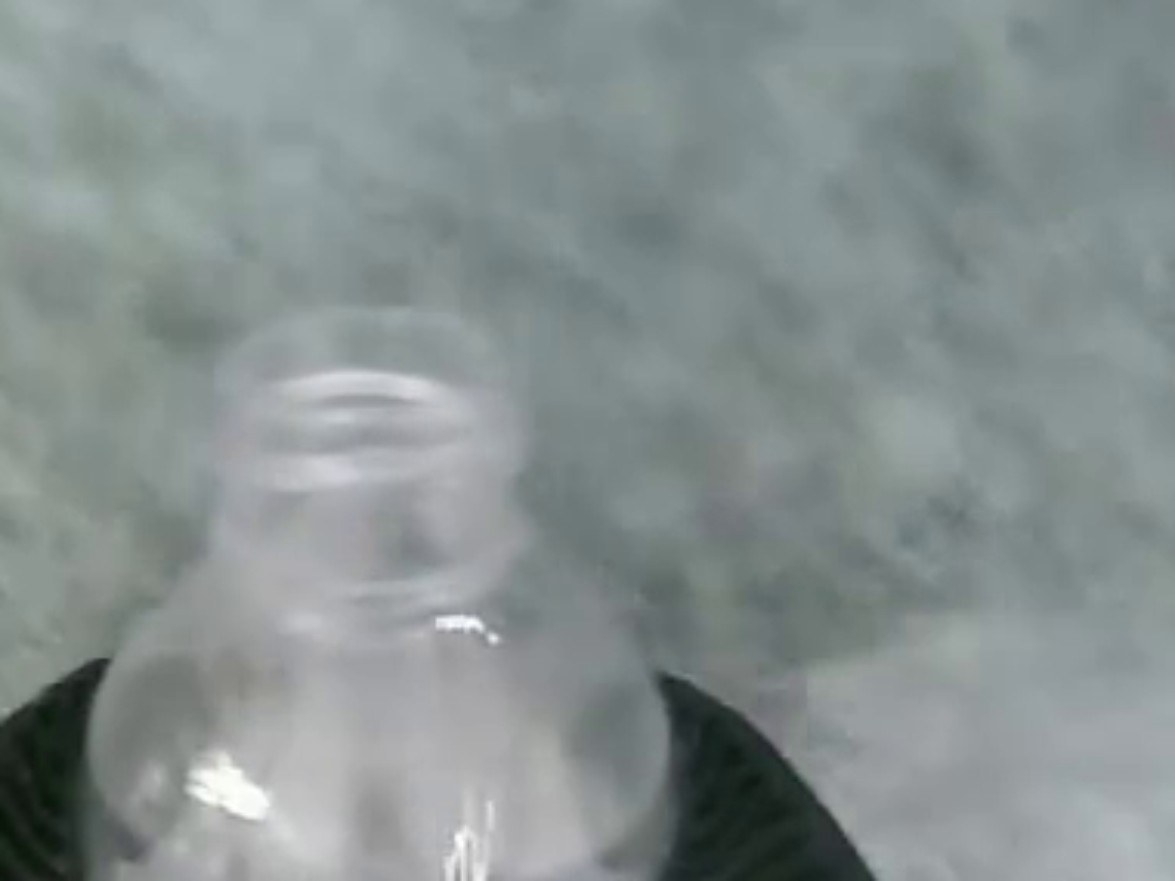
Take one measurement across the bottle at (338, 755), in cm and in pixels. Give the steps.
True size ~ 4.4 cm
Edge pixels: (88, 755), (669, 755)
Apparent size = 669 - 88 = 581 px
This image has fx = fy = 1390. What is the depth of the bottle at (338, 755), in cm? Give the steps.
Depth = focal length * true size / apparent size = 1390 * 4.4 / 581 = 10.5 cm
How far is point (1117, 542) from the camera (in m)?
0.11
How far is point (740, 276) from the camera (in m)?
0.10
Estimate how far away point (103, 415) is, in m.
0.11
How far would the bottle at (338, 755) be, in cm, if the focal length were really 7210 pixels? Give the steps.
Depth = focal length * true size / apparent size = 7210 * 4.4 / 581 = 54.6 cm
